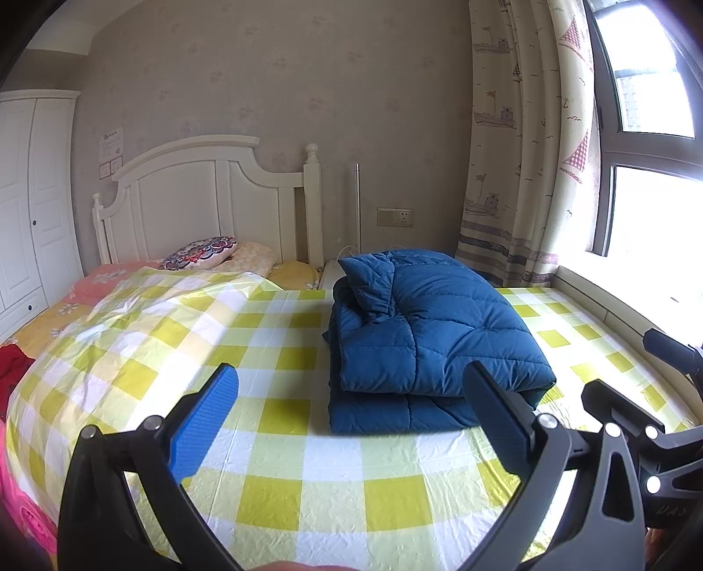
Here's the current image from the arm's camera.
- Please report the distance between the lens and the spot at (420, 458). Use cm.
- By my estimate, the spot at (420, 458) is 22.7 cm from the camera.
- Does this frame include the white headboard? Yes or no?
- Yes
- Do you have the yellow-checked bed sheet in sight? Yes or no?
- Yes
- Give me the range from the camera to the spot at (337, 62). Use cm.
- The spot at (337, 62) appears at a camera distance of 94.1 cm.
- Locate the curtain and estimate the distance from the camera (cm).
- (527, 176), 66.0 cm
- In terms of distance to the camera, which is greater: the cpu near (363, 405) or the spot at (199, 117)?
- The camera can't see the cpu from here.
